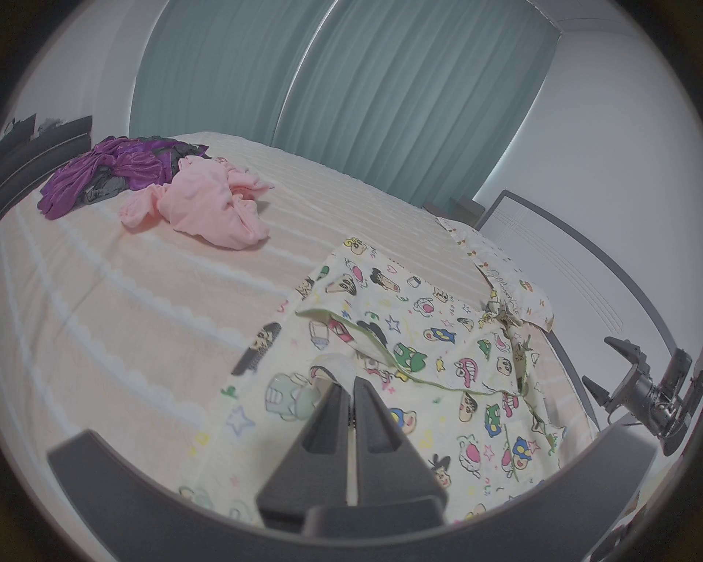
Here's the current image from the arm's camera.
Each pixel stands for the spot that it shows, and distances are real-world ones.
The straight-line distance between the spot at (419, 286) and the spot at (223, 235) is 34.6 cm.
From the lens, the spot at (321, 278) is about 26.2 cm away.
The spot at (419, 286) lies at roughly 36.5 cm from the camera.
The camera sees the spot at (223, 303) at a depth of 17.9 cm.
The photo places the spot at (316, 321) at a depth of 21.0 cm.
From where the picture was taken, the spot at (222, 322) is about 16.5 cm away.
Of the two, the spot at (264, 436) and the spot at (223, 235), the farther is the spot at (223, 235).
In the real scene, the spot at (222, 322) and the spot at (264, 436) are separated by 11.2 cm, point to point.
